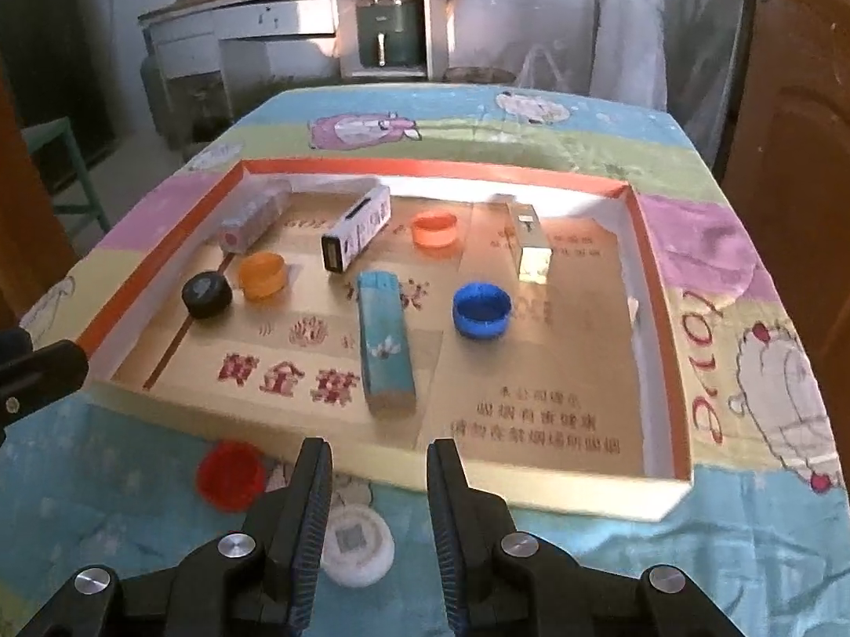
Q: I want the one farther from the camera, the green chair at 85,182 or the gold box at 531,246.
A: The green chair
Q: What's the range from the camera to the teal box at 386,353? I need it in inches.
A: Approximately 8.9in
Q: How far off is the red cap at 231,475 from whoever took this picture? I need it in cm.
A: Approximately 19.4cm
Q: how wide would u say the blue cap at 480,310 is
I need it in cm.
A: Approximately 3.1cm
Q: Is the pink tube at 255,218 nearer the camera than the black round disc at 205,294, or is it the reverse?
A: The black round disc
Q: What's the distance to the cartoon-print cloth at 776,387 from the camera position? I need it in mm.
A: Approximately 202mm
